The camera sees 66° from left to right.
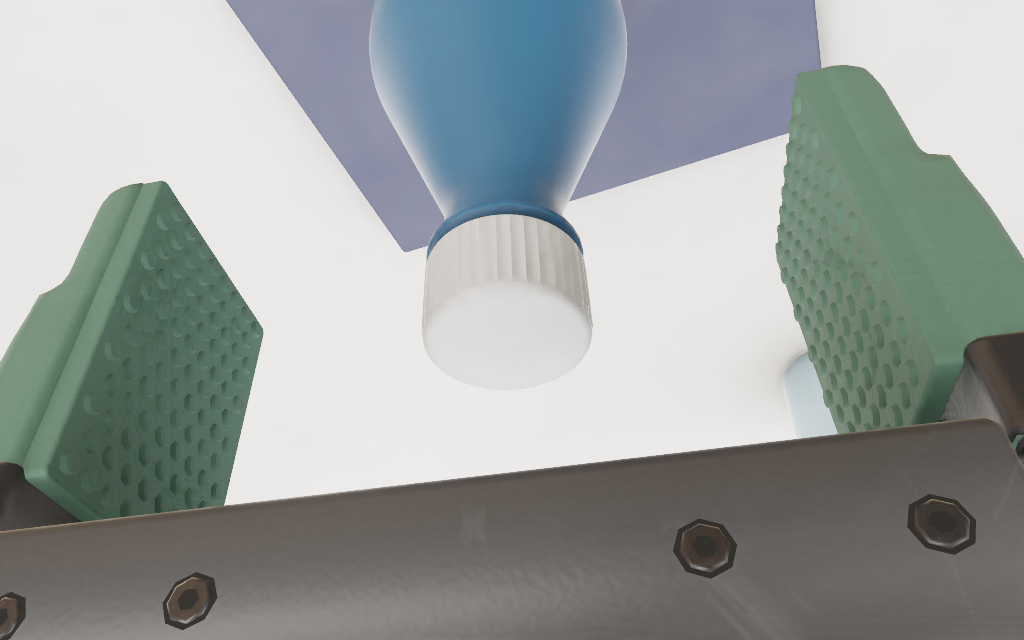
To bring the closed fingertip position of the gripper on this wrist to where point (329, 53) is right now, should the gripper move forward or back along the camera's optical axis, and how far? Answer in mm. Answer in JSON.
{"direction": "forward", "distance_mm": 154}

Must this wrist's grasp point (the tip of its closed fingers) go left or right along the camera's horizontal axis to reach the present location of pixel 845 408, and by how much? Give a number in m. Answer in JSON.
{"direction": "right", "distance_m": 0.050}

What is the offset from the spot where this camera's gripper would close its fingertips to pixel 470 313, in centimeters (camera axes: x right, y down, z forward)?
(-0.3, 1.6, -0.9)

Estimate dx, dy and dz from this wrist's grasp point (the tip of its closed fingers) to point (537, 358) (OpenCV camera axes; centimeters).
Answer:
(0.8, 2.3, 0.0)

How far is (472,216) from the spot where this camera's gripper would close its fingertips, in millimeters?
3

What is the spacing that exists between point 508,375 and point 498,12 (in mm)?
71

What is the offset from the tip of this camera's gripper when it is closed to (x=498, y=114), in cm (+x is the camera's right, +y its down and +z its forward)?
(0.1, -2.1, 1.3)

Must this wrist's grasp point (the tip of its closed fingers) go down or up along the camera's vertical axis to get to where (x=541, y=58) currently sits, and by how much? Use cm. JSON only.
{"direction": "up", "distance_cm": 3.3}

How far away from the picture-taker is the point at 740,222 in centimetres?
37.4

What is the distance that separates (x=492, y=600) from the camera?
62mm

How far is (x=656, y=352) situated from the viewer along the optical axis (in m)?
0.450

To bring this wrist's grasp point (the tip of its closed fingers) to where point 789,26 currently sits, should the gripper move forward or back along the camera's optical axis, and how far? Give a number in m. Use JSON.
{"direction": "forward", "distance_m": 0.151}

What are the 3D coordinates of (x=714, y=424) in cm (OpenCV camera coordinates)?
(13.2, 6.8, 51.0)

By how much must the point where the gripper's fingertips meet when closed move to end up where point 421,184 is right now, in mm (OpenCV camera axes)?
(-35, -41, 201)

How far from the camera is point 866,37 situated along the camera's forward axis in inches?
11.89

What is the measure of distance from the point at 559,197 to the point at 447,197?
0.021 meters

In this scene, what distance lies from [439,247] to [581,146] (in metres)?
0.042

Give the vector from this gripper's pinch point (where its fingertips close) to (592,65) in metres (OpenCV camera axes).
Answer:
(0.020, -0.035, 0.028)

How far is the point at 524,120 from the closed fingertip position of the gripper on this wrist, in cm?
2.5

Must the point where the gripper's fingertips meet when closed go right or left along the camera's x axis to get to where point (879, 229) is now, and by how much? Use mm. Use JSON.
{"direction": "right", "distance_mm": 45}
